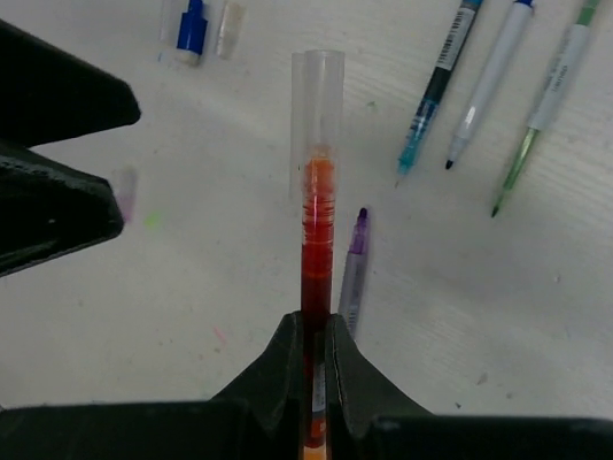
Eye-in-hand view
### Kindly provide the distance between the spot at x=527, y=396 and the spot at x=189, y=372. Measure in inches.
approximately 8.6 in

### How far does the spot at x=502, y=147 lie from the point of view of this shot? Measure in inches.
approximately 8.7 in

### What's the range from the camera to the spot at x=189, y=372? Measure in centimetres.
approximately 32.1 cm

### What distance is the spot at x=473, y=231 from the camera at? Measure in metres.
approximately 0.231 m

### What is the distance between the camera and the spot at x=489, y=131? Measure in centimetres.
approximately 22.4 cm

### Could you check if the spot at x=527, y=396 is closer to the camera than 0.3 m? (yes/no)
yes

